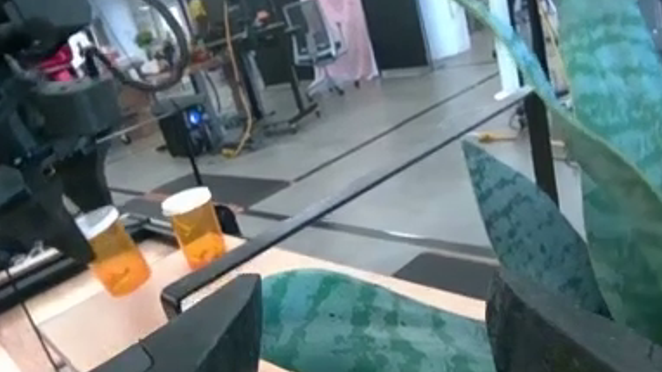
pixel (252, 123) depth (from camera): 498.9 centimetres
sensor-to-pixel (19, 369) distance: 54.6 centimetres
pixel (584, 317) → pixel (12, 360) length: 63.6 centimetres
